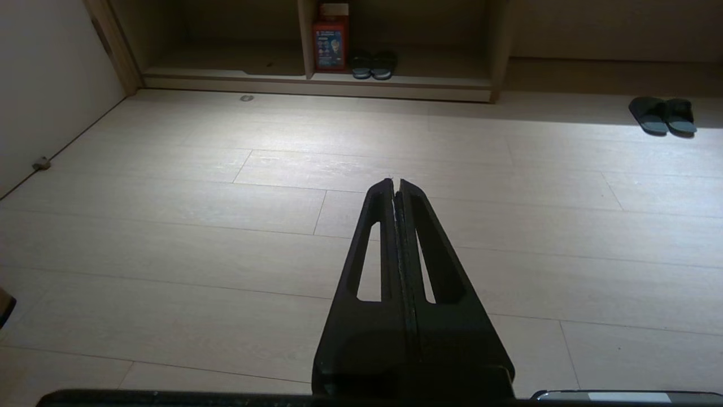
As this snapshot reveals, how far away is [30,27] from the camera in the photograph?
1240 mm

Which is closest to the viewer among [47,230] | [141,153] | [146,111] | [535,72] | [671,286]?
[671,286]

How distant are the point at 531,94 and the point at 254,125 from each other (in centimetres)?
120.4

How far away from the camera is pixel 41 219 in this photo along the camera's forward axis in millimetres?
1085

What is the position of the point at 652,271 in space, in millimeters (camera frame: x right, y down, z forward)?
(732, 164, 927)

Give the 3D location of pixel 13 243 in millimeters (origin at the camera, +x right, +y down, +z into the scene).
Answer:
(-980, 105, 1019)

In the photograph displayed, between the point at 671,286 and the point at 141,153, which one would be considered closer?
the point at 671,286

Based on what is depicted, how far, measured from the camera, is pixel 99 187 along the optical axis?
3.901ft

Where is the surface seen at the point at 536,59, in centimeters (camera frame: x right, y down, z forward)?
(91.1, -77.7, 192.9)

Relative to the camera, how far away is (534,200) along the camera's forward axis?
1.124 m

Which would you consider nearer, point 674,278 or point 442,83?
point 674,278

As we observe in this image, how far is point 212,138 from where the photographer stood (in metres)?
1.394

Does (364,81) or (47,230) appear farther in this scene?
(364,81)

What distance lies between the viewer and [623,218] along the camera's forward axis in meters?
1.065

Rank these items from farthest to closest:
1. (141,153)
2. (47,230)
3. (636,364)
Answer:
(141,153) → (47,230) → (636,364)

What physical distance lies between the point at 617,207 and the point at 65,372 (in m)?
1.465

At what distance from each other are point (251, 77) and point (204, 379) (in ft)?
4.264

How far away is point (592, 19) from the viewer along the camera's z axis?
1780 mm

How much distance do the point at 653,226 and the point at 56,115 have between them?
2020mm

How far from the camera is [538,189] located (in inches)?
45.87

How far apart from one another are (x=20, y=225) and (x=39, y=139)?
15.20 inches

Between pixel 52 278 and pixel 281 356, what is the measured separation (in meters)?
0.653

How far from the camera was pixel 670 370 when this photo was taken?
0.741 metres
